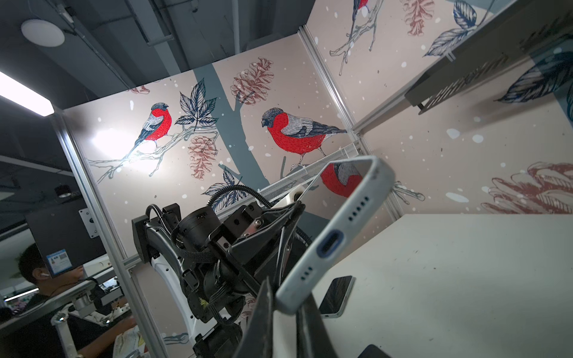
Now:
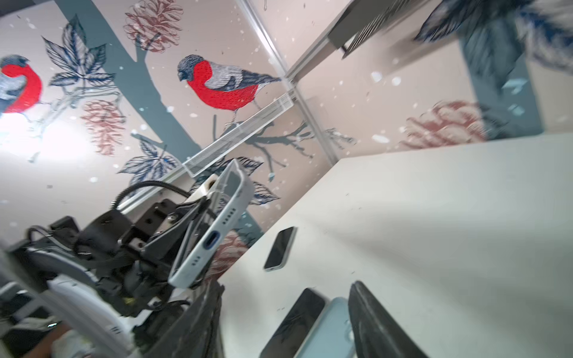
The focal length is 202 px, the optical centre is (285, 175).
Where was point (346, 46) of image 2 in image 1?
[423, 103]
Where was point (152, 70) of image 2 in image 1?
[243, 117]
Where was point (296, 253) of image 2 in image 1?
[355, 304]
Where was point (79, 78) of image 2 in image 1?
[194, 120]
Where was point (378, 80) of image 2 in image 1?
[455, 136]
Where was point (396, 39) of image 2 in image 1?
[478, 99]
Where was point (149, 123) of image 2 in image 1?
[233, 157]
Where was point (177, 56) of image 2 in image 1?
[263, 108]
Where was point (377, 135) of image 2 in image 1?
[453, 193]
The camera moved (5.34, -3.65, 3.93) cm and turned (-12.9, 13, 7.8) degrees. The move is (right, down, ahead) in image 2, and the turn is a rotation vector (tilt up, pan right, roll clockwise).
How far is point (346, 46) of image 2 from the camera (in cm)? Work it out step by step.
Match in image 1: (423, 103)
Lens distortion: small, but non-square pixels can throw off triangulation
Depth by eye ≈ 47.4 cm
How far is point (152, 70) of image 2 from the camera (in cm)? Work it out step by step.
Match in image 1: (243, 117)
Lens distortion: small, but non-square pixels can throw off triangulation
Depth by eye ≈ 68.9 cm
